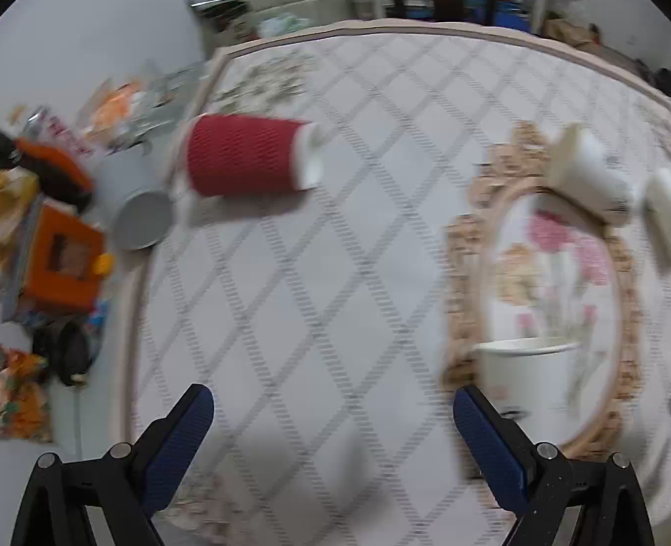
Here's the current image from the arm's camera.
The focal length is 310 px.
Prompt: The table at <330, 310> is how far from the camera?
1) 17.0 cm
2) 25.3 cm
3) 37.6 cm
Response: 2)

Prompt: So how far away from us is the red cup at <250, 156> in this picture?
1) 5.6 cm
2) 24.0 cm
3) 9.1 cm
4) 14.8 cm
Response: 2)

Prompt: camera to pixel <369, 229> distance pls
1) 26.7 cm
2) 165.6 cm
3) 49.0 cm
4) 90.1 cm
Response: 1)

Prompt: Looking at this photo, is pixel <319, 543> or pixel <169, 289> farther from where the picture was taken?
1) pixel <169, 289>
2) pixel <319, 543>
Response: 1)

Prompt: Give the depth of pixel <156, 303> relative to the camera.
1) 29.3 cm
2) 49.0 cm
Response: 1)

